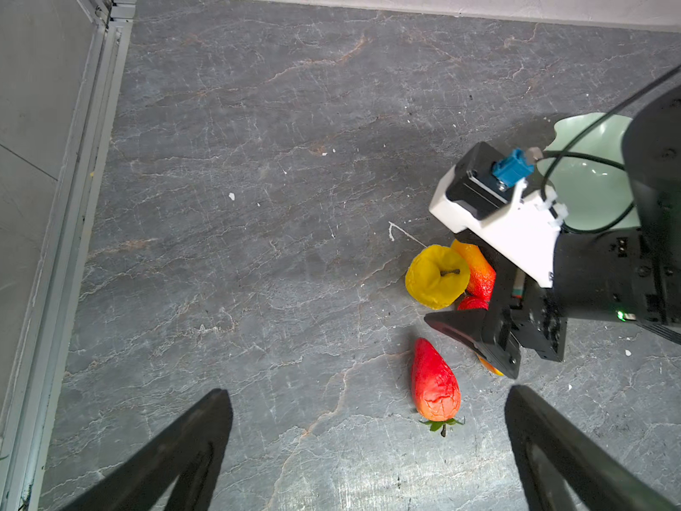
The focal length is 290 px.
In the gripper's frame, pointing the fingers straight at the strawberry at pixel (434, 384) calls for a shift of 6.3 centimeters to the right and 14.9 centimeters down.
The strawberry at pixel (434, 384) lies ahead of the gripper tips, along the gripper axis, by 13.0 centimeters.
